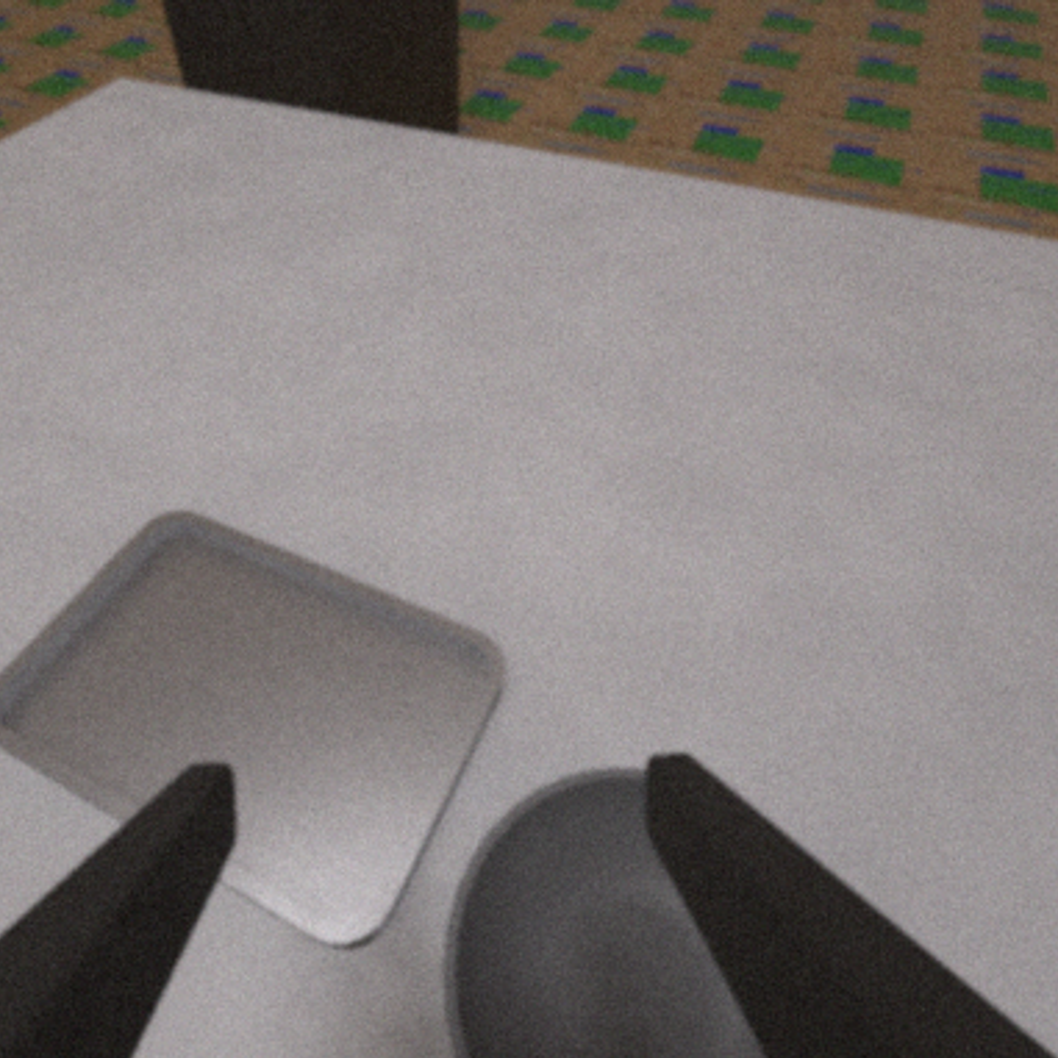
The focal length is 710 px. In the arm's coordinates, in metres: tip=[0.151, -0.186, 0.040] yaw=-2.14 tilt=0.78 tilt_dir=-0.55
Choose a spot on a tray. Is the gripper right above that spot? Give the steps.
Tray: at (265, 695)
Where the gripper would land if lowered straight down: (449, 934)
Error right in the picture ≈ -0.063 m
Error up in the picture ≈ 0.074 m
Picture right, in the arm's axes = (cos(yaw), sin(yaw)) = (cos(-2.14), sin(-2.14)) = (-0.539, -0.842)
Picture up, in the arm's axes = (-sin(yaw), cos(yaw)) = (0.842, -0.539)
Move = error right × picture right + error up × picture up = -0.063 × (-0.539, -0.842) + 0.074 × (0.842, -0.539) = (0.096, 0.013) m
Goal = tip + move = (0.151, -0.186) + (0.096, 0.013) = (0.247, -0.173) m
Length of the move = √(0.096² + 0.013²) = 0.097 m
Lined up (within 0.02 m)? 0.097 ≥ 0.02, so no
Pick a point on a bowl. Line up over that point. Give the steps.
Bowl: at (581, 942)
Where the gripper would land if lowered straight down: (449, 934)
Error right in the picture ≈ 0.037 m
Error up in the picture ≈ -0.004 m
Picture right, in the arm's axes = (cos(yaw), sin(yaw)) = (cos(-2.14), sin(-2.14)) = (-0.539, -0.842)
Picture up, in the arm's axes = (-sin(yaw), cos(yaw)) = (0.842, -0.539)
Move = error right × picture right + error up × picture up = 0.037 × (-0.539, -0.842) + (-0.004) × (0.842, -0.539) = (-0.023, -0.029) m
Goal = tip + move = (0.151, -0.186) + (-0.023, -0.029) = (0.128, -0.215) m
Length of the move = √((-0.023)² + (-0.029)²) = 0.037 m
Lined up before moving (within 0.02 m)? 0.037 ≥ 0.02, so no
